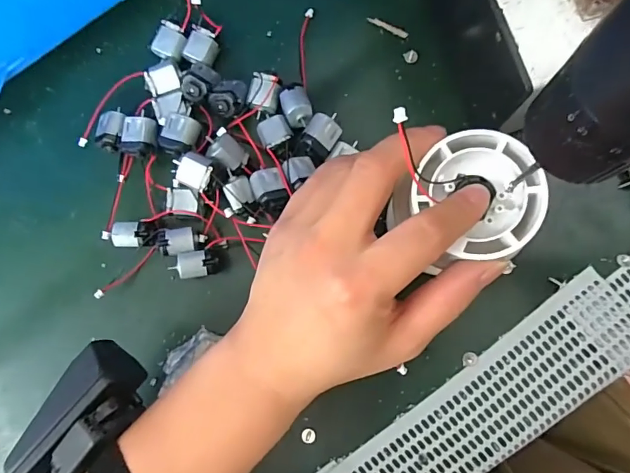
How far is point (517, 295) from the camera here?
260 mm

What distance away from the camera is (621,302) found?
0.823ft

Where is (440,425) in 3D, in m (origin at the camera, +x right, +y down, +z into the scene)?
(0.071, 0.107, 0.257)

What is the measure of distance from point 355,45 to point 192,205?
14.3 centimetres

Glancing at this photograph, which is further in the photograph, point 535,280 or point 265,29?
point 265,29

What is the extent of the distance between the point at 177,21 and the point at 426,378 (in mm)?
264

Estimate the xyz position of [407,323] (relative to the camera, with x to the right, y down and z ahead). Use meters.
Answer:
(0.038, 0.036, 0.187)

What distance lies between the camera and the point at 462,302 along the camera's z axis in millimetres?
187

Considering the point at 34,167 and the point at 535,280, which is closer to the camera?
the point at 535,280

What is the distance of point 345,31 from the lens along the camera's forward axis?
0.288m

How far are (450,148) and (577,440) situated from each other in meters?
0.298

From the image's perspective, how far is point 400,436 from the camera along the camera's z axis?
25.9cm

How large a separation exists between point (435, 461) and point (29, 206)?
11.91 inches

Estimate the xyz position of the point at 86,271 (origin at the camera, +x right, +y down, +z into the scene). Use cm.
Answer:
(-14.9, 2.3, 29.4)

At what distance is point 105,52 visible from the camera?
0.991 ft

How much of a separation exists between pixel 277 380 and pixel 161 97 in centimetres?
19.1

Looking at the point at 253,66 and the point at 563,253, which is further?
the point at 253,66

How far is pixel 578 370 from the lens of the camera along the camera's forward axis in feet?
0.816

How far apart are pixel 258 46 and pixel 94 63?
0.370 ft

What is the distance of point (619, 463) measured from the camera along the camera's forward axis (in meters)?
0.343

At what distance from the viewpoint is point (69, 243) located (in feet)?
0.973
